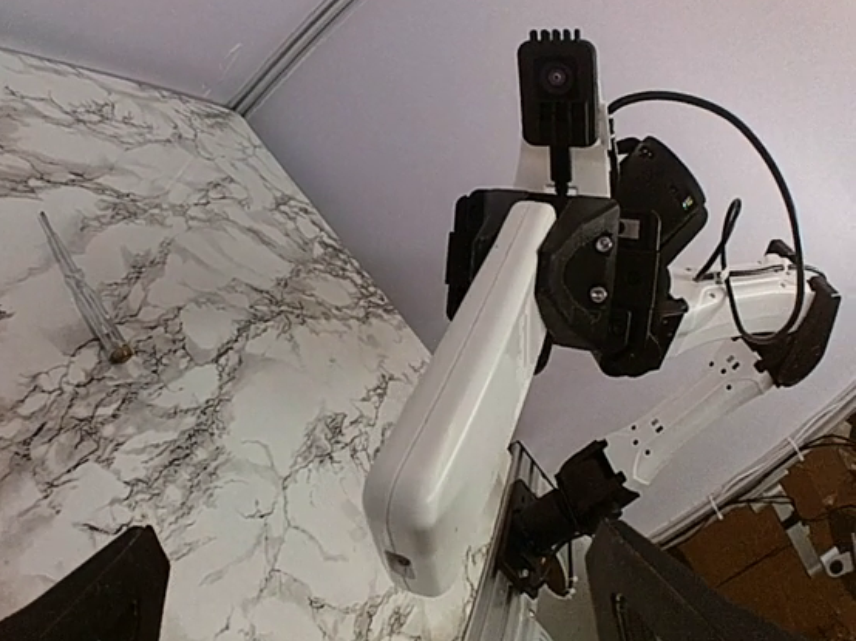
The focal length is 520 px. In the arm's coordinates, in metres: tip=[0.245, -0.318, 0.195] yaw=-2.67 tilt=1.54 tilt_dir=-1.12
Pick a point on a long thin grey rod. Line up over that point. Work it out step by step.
Long thin grey rod: pixel (84, 303)
Spot straight below the gripper: below the image
Offset right in the image ~ -0.098 m
Offset up in the image ~ 0.220 m
Image right, in the arm's axes = (cos(yaw), sin(yaw)) = (cos(-2.67), sin(-2.67)) = (-0.891, -0.454)
Image up, in the arm's axes = (-sin(yaw), cos(yaw)) = (0.454, -0.891)
Move = offset right * image right + offset up * image up = -0.098 * (-0.891, -0.454) + 0.220 * (0.454, -0.891) = (0.187, -0.152) m
New position = tip + move = (0.245, -0.318) + (0.187, -0.152) = (0.432, -0.470) m
Distance to move = sqrt(0.187**2 + (-0.152)**2) = 0.241 m
Already lined up (within 0.02 m)? 0.241 >= 0.02, so no
